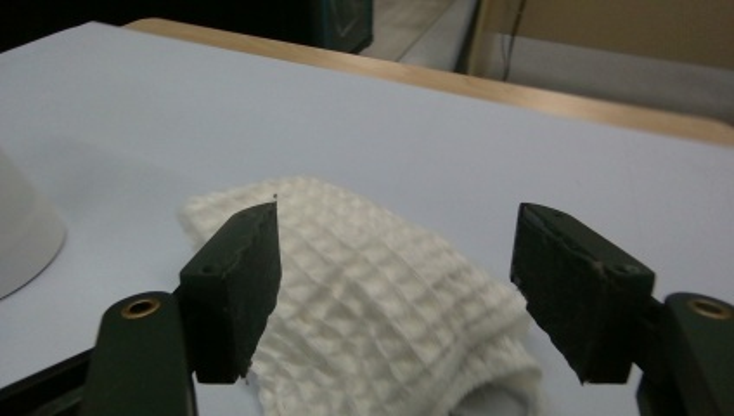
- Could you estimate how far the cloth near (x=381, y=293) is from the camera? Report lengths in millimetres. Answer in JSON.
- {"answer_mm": 177}
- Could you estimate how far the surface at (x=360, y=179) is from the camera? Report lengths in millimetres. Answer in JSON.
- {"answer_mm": 277}
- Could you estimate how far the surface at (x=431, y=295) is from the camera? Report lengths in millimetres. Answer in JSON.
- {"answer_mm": 176}
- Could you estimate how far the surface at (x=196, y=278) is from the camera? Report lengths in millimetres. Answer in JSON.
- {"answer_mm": 67}
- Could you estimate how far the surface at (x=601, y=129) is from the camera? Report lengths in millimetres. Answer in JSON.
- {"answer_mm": 313}
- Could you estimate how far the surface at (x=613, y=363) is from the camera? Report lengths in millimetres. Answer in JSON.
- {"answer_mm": 71}
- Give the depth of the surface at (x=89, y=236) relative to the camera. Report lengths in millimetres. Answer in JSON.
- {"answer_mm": 242}
